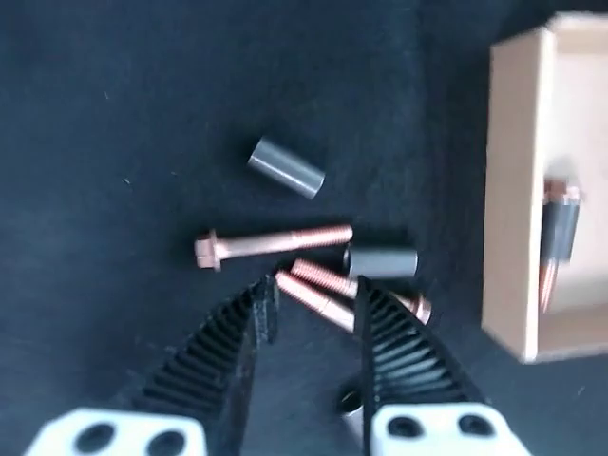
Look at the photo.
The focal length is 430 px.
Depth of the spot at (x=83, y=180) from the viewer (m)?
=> 0.195 m.
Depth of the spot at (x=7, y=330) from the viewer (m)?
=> 0.203 m.
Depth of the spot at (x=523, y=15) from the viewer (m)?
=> 0.217 m.
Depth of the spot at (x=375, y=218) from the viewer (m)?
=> 0.225 m.
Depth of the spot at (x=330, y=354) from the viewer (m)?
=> 0.236 m.
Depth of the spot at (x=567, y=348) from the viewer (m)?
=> 0.215 m.
